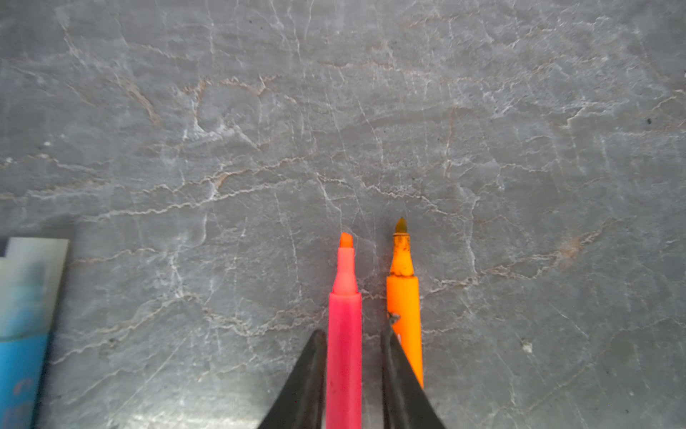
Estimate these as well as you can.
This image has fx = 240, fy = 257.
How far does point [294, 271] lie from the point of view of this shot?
Roughly 119 mm
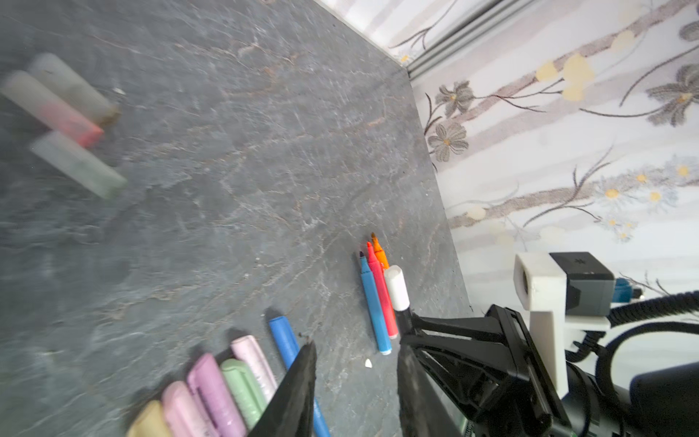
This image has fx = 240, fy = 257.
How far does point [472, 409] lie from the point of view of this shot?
Roughly 189 mm
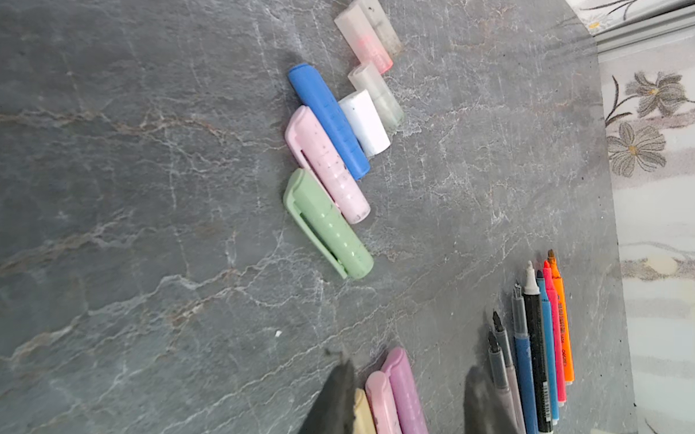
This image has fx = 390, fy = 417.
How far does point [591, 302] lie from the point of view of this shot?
Roughly 471 mm
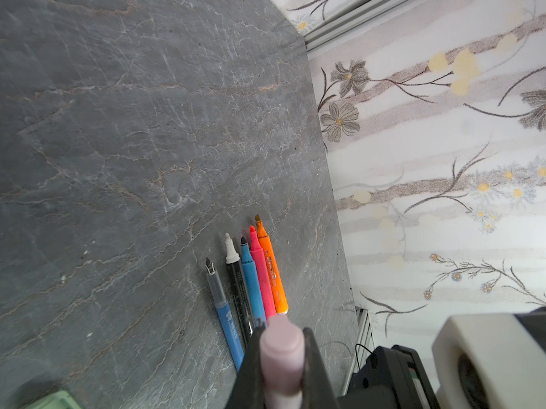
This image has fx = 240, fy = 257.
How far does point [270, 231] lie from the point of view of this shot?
Roughly 315 mm
